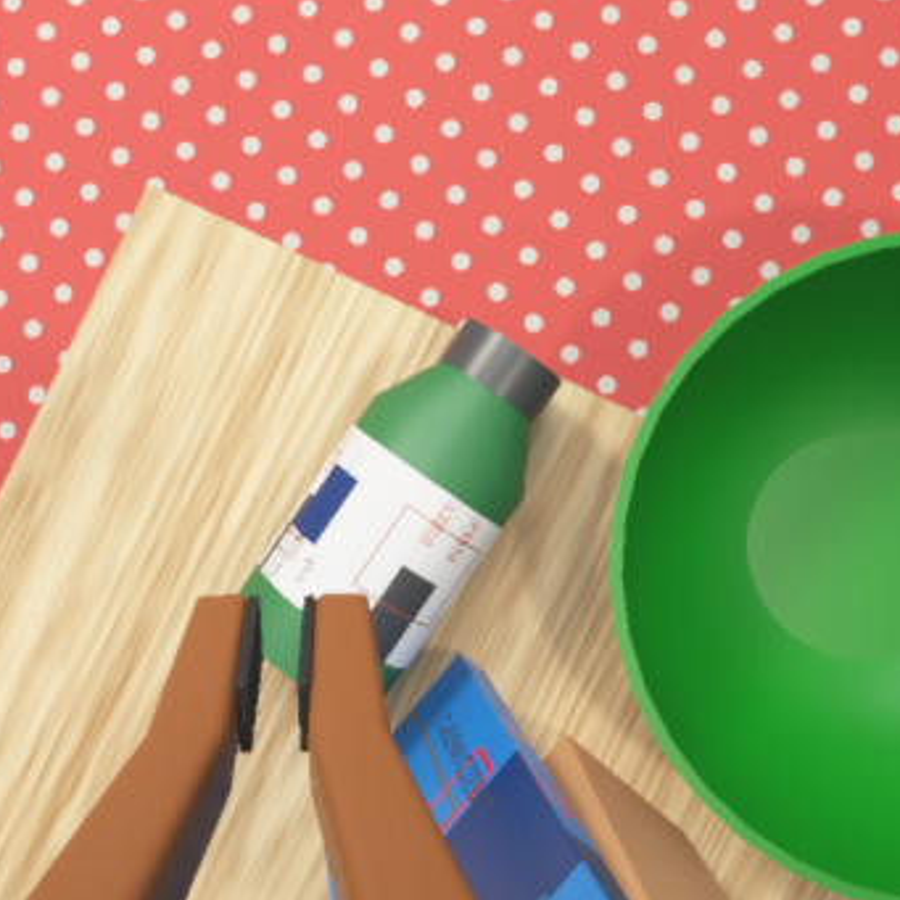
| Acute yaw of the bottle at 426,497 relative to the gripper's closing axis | 54 deg |
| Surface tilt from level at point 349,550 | 15 deg |
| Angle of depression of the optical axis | 88 deg |
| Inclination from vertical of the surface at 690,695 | 32 deg |
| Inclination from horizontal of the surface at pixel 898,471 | 0 deg |
